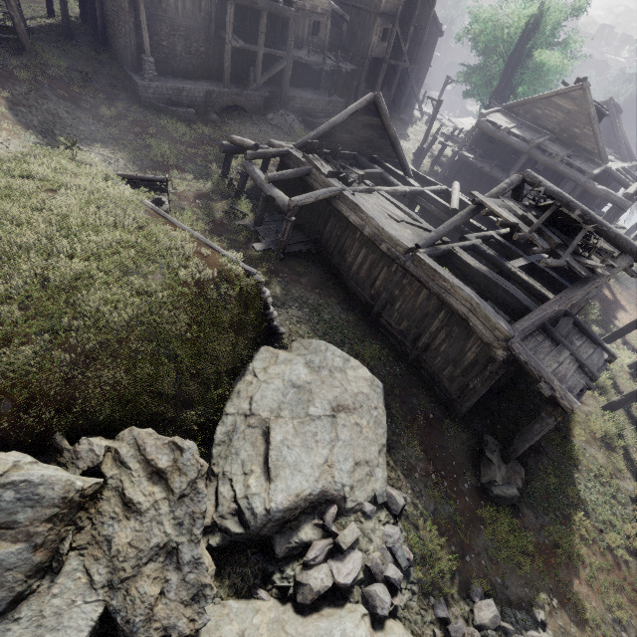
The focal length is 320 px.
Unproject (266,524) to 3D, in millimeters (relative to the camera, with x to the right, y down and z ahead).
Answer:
(-1176, 4626, 7168)

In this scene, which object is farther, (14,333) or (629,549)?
(629,549)

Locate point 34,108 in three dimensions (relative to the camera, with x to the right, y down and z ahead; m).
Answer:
(-13.78, -10.16, 15.45)

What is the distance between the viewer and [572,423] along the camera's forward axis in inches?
517

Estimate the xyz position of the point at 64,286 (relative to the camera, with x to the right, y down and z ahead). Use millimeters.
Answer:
(-5520, -702, 6914)

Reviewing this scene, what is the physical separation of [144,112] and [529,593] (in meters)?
27.8

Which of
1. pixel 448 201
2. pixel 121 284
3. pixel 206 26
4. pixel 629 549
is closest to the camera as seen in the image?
pixel 121 284

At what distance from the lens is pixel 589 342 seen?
11625 millimetres

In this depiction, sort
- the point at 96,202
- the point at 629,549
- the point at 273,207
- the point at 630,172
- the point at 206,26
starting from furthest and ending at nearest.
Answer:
the point at 630,172, the point at 206,26, the point at 273,207, the point at 629,549, the point at 96,202

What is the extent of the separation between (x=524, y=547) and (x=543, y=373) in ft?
16.9

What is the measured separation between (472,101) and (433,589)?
263 ft

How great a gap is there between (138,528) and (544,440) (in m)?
13.7

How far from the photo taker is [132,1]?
1795 centimetres

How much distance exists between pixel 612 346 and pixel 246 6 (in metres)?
31.3

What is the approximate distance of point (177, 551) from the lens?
581 centimetres

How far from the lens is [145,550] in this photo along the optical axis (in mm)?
5641

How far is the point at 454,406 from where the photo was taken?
11.7 m

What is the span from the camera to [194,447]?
21.0 ft

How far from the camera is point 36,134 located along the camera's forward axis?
14992 millimetres

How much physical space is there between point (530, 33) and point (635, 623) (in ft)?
133

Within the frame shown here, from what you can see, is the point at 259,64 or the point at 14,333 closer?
the point at 14,333

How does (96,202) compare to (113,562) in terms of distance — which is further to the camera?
(96,202)

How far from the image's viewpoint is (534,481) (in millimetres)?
10984
